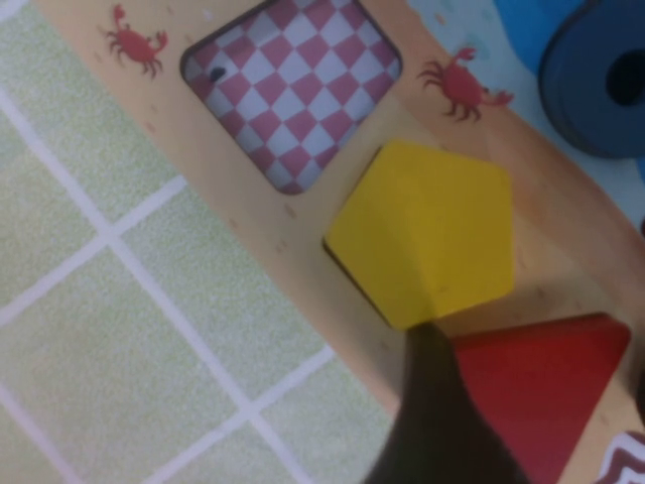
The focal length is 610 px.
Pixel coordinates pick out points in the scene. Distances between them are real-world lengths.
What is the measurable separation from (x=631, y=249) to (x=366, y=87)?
63 mm

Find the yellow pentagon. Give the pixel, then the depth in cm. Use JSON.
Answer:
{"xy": [428, 232], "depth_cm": 11.9}

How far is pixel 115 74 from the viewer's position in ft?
0.385

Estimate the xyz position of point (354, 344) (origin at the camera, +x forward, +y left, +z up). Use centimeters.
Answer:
(12.4, -0.8, -2.0)

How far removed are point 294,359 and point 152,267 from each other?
35 millimetres

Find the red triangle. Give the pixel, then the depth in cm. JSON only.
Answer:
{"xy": [544, 387], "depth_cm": 12.0}

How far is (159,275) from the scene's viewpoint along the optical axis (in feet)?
0.415

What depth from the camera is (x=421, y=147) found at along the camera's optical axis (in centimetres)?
11.8

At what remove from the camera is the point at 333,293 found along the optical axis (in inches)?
4.86

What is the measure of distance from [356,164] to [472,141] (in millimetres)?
23

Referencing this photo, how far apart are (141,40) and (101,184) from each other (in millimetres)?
30

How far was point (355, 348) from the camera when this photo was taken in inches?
4.89

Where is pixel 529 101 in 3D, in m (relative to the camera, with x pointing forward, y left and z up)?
(0.120, -0.042, 0.029)

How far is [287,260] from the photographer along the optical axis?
123mm

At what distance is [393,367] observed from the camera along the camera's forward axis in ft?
0.408

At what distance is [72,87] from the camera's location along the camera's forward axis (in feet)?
0.406
